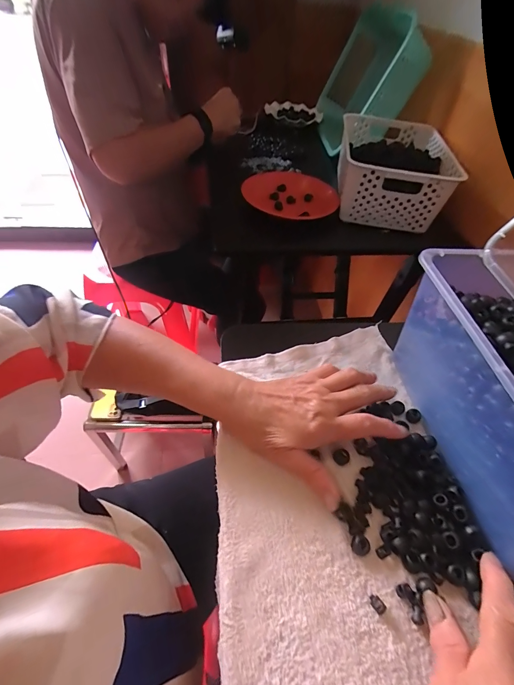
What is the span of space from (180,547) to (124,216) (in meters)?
0.699

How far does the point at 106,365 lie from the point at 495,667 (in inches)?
14.66

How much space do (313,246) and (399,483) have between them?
1.382ft

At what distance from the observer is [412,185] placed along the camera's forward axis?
547mm

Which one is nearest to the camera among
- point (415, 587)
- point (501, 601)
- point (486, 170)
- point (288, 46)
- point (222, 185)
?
point (501, 601)

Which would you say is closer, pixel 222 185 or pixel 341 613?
pixel 341 613

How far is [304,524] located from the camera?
27.8 centimetres

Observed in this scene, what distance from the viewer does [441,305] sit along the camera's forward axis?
12.06 inches

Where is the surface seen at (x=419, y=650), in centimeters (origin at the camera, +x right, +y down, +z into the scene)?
(12.1, 23.0, 23.1)

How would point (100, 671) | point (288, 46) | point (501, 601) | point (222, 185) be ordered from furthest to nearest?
point (288, 46)
point (222, 185)
point (501, 601)
point (100, 671)

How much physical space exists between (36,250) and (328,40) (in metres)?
1.688

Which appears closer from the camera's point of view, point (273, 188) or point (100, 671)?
point (100, 671)

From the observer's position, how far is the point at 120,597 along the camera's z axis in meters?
0.208

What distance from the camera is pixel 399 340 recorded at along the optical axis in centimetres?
39.1

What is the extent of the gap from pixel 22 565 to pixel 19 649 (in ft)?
0.123

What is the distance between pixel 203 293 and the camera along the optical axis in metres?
0.890

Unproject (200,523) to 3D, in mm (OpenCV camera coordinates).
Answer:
(-94, 299, 514)

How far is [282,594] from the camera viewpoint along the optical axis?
0.246m

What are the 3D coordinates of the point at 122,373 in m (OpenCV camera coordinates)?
(-0.142, 0.033, 0.328)

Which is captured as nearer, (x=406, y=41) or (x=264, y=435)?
(x=264, y=435)

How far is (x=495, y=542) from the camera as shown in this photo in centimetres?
25.7

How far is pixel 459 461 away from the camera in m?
0.294

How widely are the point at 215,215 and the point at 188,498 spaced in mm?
638
